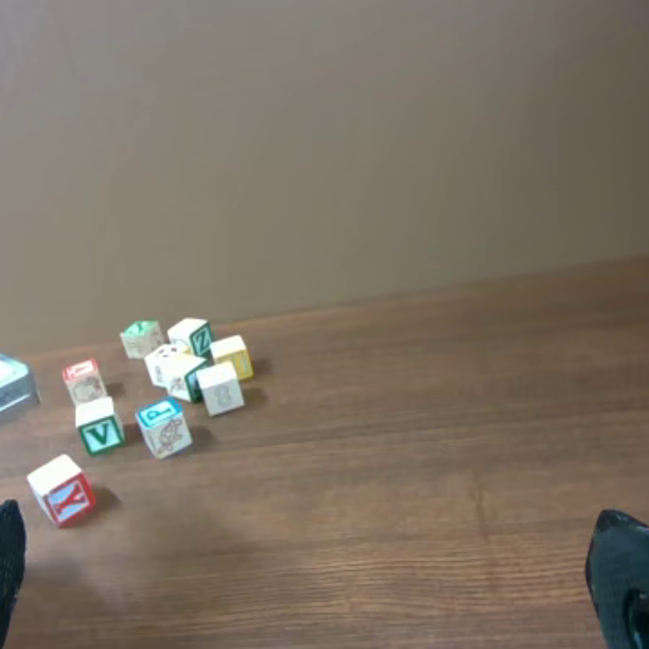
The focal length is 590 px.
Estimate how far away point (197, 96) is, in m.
0.550
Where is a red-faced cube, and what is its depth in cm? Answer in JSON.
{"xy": [56, 480], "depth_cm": 38.2}
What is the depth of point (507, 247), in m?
0.608
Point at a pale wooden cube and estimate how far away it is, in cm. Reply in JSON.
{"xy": [161, 422], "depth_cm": 43.1}
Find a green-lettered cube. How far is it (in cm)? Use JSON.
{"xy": [98, 420], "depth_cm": 45.4}
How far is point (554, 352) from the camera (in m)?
0.473
